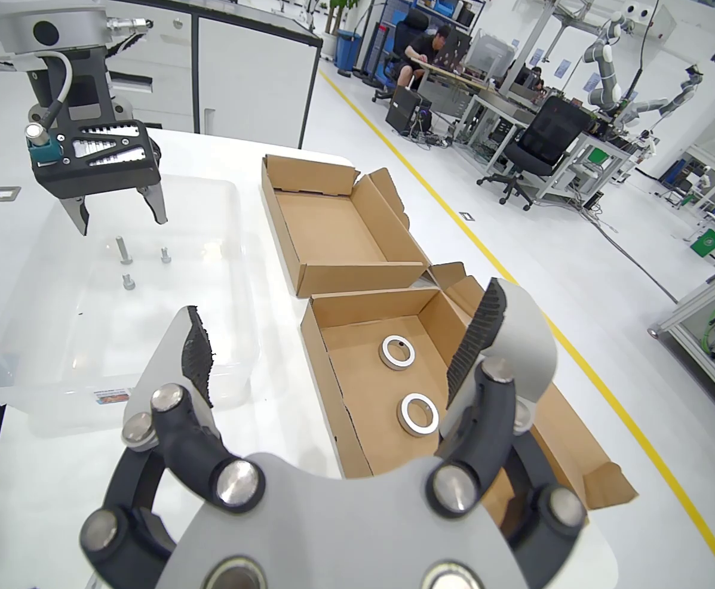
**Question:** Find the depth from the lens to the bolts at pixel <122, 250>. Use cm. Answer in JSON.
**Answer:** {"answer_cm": 37}

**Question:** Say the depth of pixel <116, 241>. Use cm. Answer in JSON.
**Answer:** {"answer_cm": 39}

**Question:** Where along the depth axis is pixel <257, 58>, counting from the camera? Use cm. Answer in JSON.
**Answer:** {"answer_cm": 84}

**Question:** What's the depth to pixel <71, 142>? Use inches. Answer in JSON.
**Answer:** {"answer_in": 6}

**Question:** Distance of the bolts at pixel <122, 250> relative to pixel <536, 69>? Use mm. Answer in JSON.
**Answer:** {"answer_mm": 5668}

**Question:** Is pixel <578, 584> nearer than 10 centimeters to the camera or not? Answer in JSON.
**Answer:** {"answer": false}

